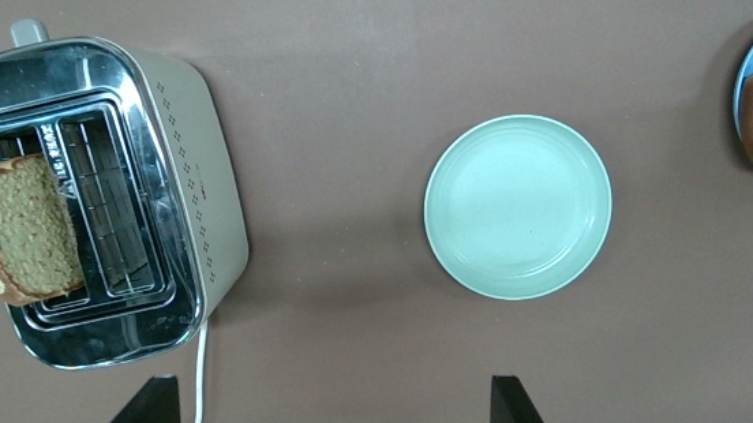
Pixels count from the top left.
[request] Depth reading at the bread at 15,221 in m? Roughly is fine.
[reply] Approximately 0.37m.
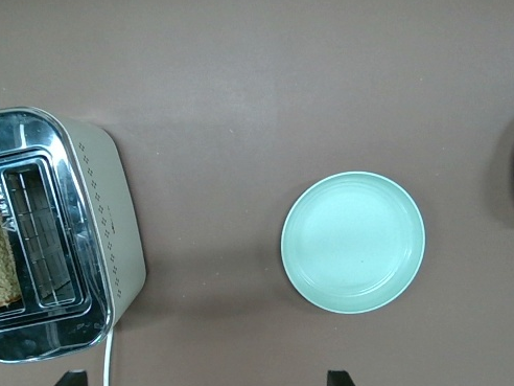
[request] Depth reading at the pale green plate at 352,232 in m? Roughly is fine.
[reply] Approximately 0.57m.
